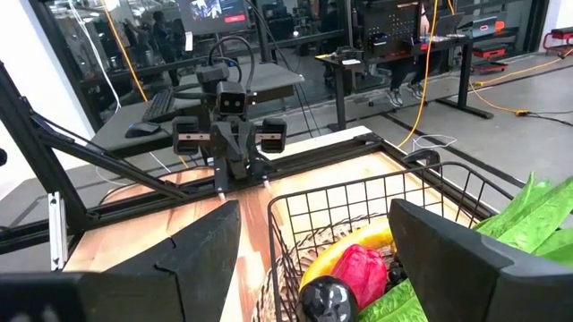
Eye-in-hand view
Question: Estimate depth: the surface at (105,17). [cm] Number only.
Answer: 308.0

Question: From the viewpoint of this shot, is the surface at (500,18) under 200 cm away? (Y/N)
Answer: N

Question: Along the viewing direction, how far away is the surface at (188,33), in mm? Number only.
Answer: 1219

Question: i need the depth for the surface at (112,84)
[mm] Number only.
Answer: 3338

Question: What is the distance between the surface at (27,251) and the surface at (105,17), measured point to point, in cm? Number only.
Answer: 335.9

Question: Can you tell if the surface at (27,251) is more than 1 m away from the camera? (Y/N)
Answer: N

